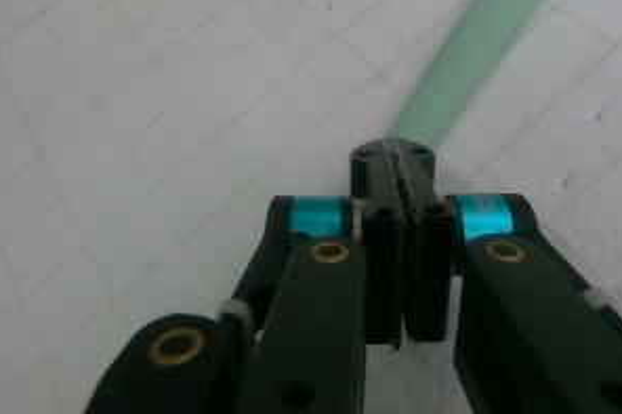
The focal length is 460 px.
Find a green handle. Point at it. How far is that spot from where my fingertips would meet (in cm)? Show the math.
Where the fingertips would meet: at (377, 187), depth ≈ 11.2 cm
Green handle: at (471, 47), depth ≈ 11.9 cm
Forward = object depth − fingertip depth = 11.9 − 11.2 = 0.7 cm
Right of the fingertips ≈ 2.5 cm
Down from the fingertips ≈ -3.6 cm
Straight-line distance = √(forward² + right² + down²) = √(0.7² + 2.5² + (-3.6)²) = 4.4 cm
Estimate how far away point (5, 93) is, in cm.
16.1
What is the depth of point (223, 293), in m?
0.12
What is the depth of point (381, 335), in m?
0.08
